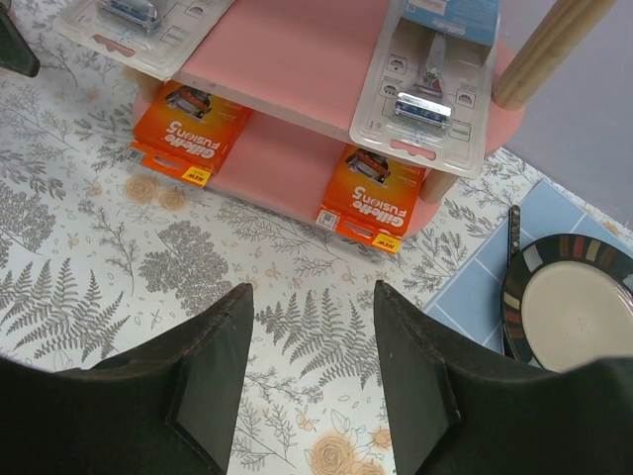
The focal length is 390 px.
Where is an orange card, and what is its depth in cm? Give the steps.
Position in the image: (372, 198)
Edge pixels: (328, 185), (414, 212)
Size in pixels = √((414 − 328)² + (212 − 185)²) = 90 px
True size ≈ 10.1 cm
Distance = focal length × true size / size in pixels = 390 × 10.1 / 90 = 43.8 cm
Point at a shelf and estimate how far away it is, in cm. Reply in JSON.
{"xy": [297, 59], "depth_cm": 31.1}
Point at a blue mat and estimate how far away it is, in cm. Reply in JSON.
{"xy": [476, 287], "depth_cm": 47.0}
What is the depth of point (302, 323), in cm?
42.9
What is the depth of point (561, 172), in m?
0.540
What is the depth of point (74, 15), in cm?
29.7
